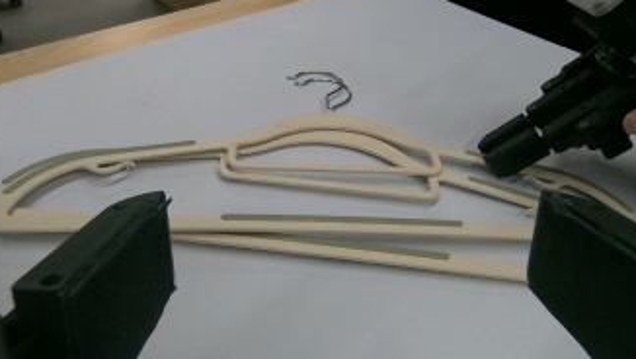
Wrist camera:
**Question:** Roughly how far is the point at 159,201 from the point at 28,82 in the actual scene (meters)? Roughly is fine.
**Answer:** approximately 0.35 m

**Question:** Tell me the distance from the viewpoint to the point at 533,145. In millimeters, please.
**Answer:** approximately 299 mm

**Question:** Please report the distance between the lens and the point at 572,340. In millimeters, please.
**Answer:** approximately 226 mm

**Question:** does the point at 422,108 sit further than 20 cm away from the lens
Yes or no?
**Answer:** yes

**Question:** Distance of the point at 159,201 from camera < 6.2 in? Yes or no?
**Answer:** yes

